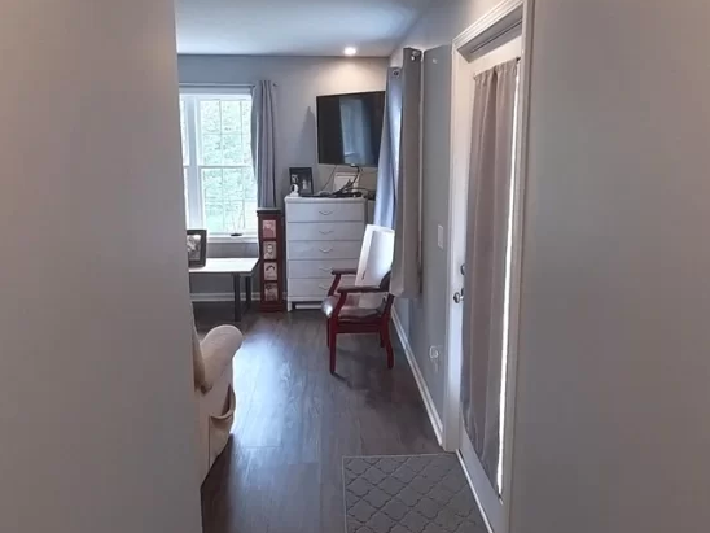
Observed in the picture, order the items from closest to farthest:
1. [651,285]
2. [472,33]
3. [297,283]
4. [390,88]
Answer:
1. [651,285]
2. [472,33]
3. [390,88]
4. [297,283]

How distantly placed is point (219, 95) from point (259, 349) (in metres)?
2.58

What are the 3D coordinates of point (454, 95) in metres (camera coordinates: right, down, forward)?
(0.48, -0.84, 2.82)

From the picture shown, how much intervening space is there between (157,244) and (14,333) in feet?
2.37

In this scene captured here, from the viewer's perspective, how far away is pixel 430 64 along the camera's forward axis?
3.36 metres

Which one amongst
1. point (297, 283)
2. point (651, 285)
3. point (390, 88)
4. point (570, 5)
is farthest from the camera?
point (297, 283)

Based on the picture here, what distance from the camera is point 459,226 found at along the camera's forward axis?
286cm

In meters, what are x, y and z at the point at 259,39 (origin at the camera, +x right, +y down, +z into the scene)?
(-0.76, -1.84, 4.70)

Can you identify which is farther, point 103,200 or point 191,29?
point 191,29

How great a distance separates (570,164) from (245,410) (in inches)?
107

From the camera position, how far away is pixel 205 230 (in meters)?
5.80

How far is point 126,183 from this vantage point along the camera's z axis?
1350 millimetres

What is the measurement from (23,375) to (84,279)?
0.84ft

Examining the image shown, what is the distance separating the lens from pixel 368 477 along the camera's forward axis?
291 cm

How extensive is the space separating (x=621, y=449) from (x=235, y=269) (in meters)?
4.37

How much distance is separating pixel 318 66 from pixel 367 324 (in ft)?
9.21

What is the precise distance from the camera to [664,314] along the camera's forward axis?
1.08 meters

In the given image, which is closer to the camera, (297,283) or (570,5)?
(570,5)

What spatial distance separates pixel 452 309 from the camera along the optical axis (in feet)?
9.89

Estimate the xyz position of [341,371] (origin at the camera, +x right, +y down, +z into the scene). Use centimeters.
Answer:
(-9, 72, 419)

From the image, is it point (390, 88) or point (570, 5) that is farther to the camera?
point (390, 88)

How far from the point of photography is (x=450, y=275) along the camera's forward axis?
118 inches

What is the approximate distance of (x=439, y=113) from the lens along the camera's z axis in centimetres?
313
